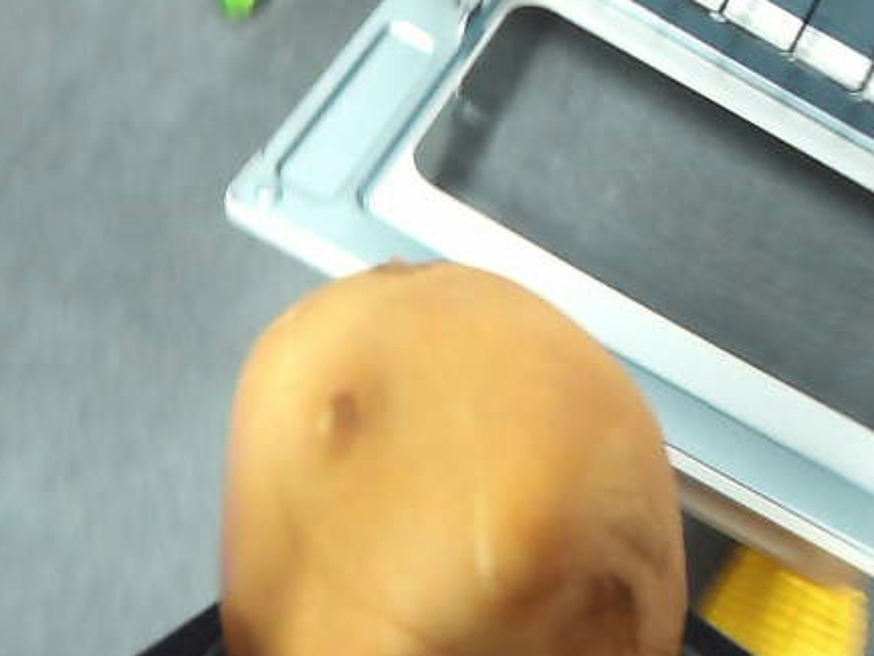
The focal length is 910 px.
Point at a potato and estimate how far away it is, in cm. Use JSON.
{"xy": [455, 586], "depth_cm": 8.5}
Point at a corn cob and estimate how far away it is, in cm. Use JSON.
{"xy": [774, 638], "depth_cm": 26.9}
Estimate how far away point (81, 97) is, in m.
0.314
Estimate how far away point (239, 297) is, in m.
0.307
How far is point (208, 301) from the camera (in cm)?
30.5
